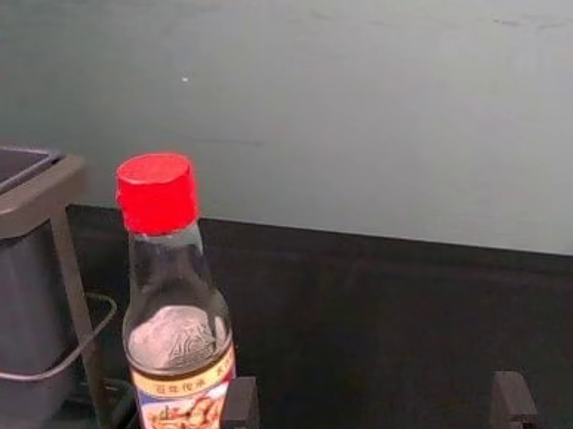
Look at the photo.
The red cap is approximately 0.03 metres in width.
